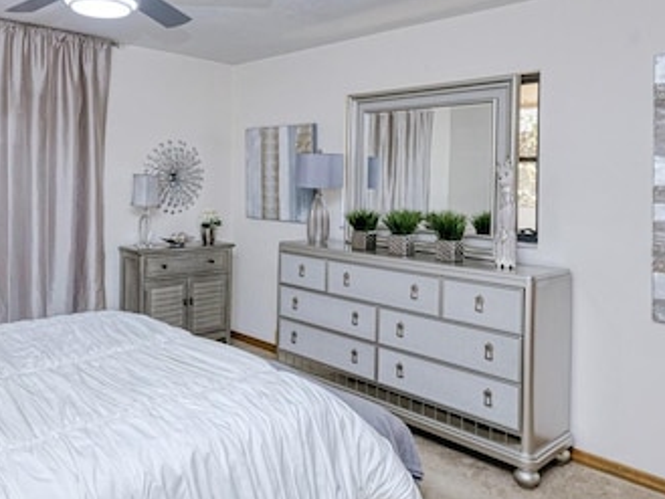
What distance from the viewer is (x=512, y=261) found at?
11.1ft

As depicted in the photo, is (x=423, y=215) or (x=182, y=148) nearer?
(x=423, y=215)

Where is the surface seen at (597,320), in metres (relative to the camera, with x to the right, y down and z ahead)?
(1.36, 0.37, 3.47)

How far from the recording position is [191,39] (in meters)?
4.13

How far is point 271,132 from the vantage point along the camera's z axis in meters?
4.90

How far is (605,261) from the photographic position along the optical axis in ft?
11.2

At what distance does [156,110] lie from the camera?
4.54m

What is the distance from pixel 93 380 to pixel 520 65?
295 centimetres

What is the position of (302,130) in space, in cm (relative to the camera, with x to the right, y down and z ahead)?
(-27, -98, 468)

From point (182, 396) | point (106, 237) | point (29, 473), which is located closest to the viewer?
point (29, 473)

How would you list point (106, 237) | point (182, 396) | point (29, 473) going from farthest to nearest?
point (106, 237)
point (182, 396)
point (29, 473)

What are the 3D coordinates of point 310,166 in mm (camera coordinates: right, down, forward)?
(-189, -609, 4215)

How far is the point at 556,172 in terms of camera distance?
3.54 m

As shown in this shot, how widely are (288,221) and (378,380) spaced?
163cm

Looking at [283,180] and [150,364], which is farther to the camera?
[283,180]

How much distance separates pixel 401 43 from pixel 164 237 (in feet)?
7.82

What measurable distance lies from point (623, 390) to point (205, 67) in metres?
3.79

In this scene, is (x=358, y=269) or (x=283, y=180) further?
(x=283, y=180)

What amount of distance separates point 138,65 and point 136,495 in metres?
3.73

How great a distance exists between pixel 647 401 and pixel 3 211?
3888 mm

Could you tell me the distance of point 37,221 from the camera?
369 cm

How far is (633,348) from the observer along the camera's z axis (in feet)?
11.1

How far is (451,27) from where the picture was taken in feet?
12.6
